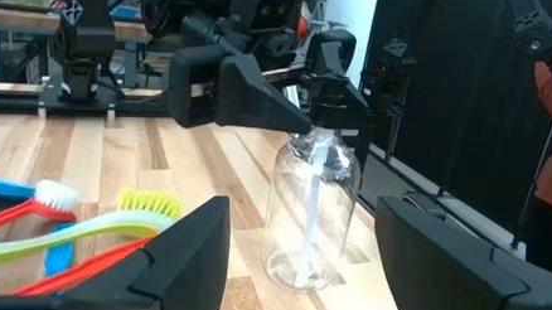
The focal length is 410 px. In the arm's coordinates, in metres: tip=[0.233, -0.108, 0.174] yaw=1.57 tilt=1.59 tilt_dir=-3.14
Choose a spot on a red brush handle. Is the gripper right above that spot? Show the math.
Red brush handle: pixel (62, 279)
Spot straight below the gripper: below the picture
Error right in the picture ≈ -0.154 m
Error up in the picture ≈ 0.163 m
Picture right, in the arm's axes = (cos(yaw), sin(yaw)) = (cos(1.57), sin(1.57)) = (0.001, 1.000)
Picture up, in the arm's axes = (-sin(yaw), cos(yaw)) = (-1.000, 0.001)
Move = error right · picture right + error up · picture up = -0.154 · (0.001, 1.000) + 0.163 · (-1.000, 0.001) = (-0.163, -0.154) m
New position = tip + move = (0.233, -0.108) + (-0.163, -0.154) = (0.070, -0.262) m
Distance to move = √((-0.163)² + (-0.154)²) = 0.224 m
Lined up (within 0.02 m)? 0.224 ≥ 0.02, so no
